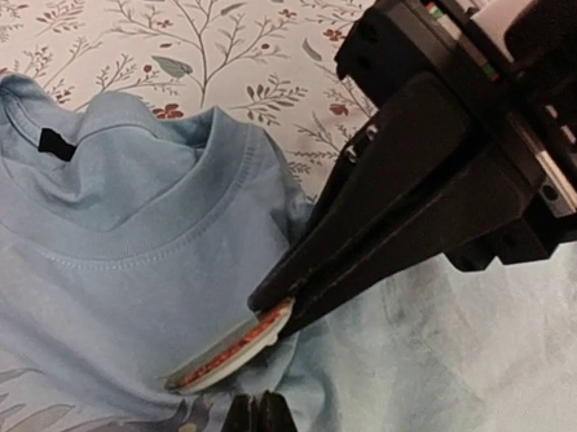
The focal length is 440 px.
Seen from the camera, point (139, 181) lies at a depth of 184 mm.
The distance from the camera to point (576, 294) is 202 mm.
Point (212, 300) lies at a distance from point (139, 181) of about 64 mm.
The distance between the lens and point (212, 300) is 160 mm.
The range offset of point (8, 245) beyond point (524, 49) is 90 mm.
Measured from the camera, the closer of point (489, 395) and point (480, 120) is point (480, 120).
